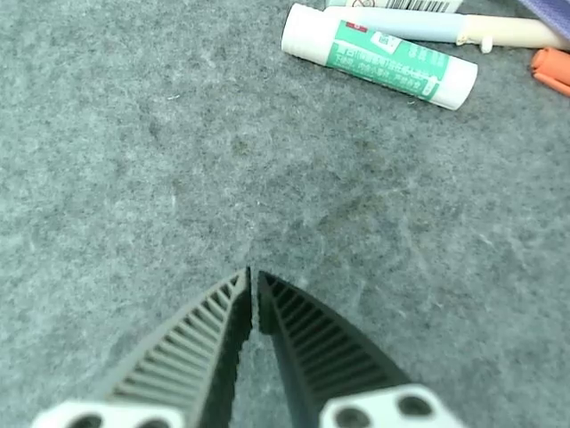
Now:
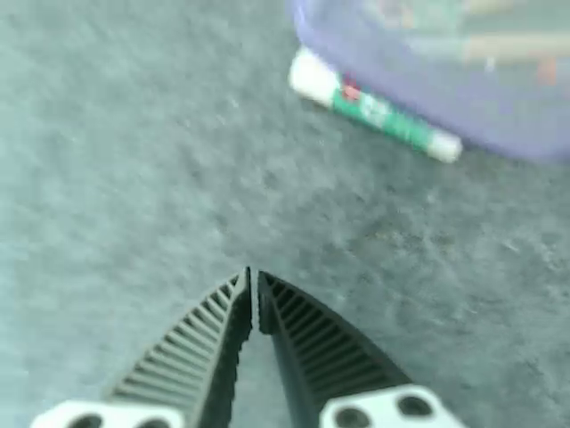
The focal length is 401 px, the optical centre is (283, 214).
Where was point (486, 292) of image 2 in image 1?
[458, 285]
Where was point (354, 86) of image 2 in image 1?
moved
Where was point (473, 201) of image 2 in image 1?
[453, 189]
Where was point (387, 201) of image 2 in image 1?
[364, 182]
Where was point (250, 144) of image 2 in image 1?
[222, 107]
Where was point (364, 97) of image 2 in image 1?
moved
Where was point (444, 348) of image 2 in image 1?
[410, 340]
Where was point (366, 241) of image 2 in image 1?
[338, 222]
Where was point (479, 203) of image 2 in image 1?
[460, 192]
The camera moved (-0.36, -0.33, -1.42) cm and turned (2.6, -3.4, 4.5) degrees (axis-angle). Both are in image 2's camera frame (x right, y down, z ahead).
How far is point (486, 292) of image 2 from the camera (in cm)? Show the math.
Match in image 1: (458, 285)
Lens distortion: small
With the camera's turn undone = (458, 285) rotated by (-2.6, 3.4, -4.5) degrees = (495, 291)
Disparity in x = 495 - 486 = 9 px, too small to triangulate
Estimated depth ≈ 16.5 cm
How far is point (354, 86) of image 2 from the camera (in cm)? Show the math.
Match in image 1: it moved, so can't triangulate
Estimated depth ≈ 18.4 cm
